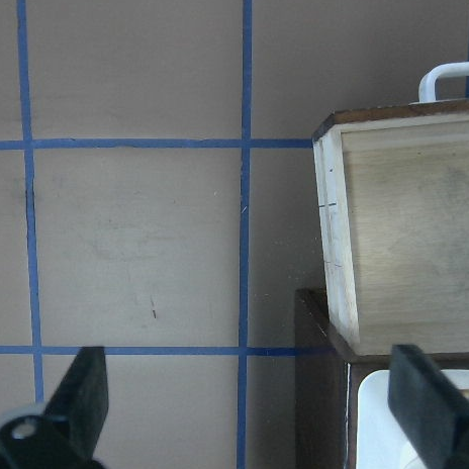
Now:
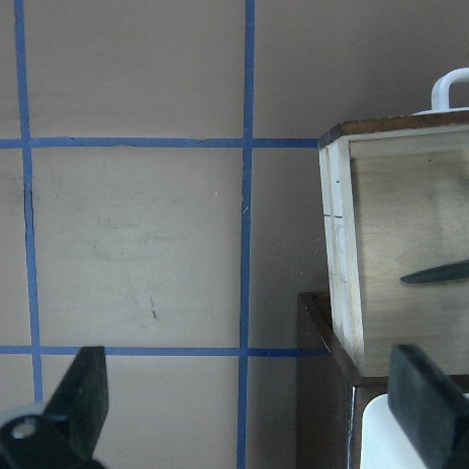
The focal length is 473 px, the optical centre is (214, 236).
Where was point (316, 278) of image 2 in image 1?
[314, 276]
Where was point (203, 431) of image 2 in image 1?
[203, 430]
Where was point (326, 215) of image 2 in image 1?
[321, 206]
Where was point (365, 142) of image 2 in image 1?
[357, 133]
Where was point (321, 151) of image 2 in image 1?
[316, 144]
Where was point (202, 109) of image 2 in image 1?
[200, 112]
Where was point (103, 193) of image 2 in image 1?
[104, 194]
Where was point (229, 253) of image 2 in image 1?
[228, 251]
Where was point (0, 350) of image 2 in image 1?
[1, 350]
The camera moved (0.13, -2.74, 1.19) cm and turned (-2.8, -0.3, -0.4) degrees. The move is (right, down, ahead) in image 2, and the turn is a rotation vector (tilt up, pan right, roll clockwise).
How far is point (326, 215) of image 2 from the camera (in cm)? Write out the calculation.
Match in image 1: (321, 206)
Lens distortion: small
Corrected for the turn = (321, 206) rotated by (2.8, 0.3, 0.4) degrees = (324, 183)
Shift in y = 183 − 215 = -32 px
Pixels from centre = 183 − 236 = -53 px
Depth = (focal length × move down − pixels from centre × move ahead) / shift = (473 × (-2.74) − (-53) × 1.19) / (-32) = (-1296.02 − (-63.07)) / (-32) = -1232.95 / (-32) = 38.5 cm
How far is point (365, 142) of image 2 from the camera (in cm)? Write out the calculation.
Match in image 1: (357, 133)
Lens distortion: small
Corrected for the turn = (357, 133) rotated by (2.8, 0.3, 0.4) degrees = (362, 109)
Shift in y = 109 − 142 = -33 px
Pixels from centre = 109 − 236 = -127 px
Depth = (focal length × move down − pixels from centre × move ahead) / shift = (473 × (-2.74) − (-127) × 1.19) / (-33) = (-1296.02 − (-151.13)) / (-33) = -1144.89 / (-33) = 34.7 cm
